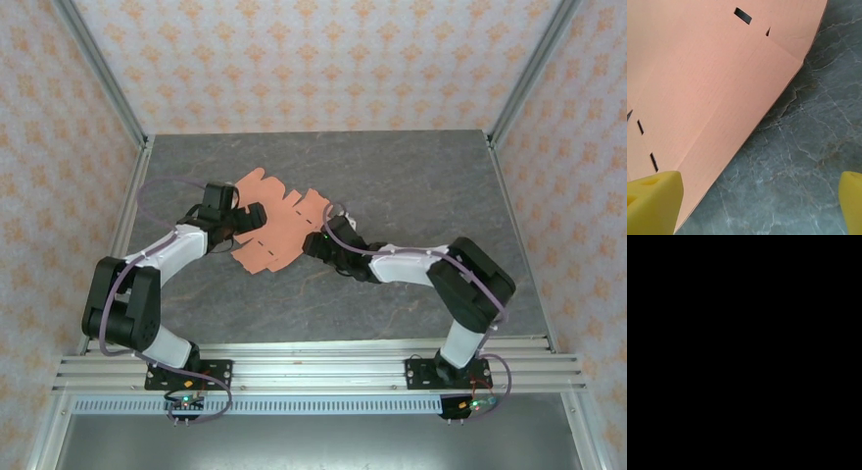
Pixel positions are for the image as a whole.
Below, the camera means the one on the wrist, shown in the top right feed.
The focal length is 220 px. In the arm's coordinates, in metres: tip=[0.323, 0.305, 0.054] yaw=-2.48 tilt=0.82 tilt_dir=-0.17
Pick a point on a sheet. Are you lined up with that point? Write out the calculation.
Sheet: at (703, 68)
Spot straight below the gripper: (799, 167)
Offset right in the picture ≈ -0.081 m
Offset up in the picture ≈ 0.070 m
Picture right, in the arm's axes = (cos(yaw), sin(yaw)) = (cos(-2.48), sin(-2.48)) = (-0.789, -0.614)
Picture up, in the arm's axes = (-sin(yaw), cos(yaw)) = (0.614, -0.789)
Move = offset right × picture right + offset up × picture up = -0.081 × (-0.789, -0.614) + 0.070 × (0.614, -0.789) = (0.107, -0.005) m
New position = tip + move = (0.323, 0.305) + (0.107, -0.005) = (0.430, 0.300) m
Distance to move = √(0.107² + (-0.005)²) = 0.107 m
Lined up (within 0.02 m)? 0.107 ≥ 0.02, so no
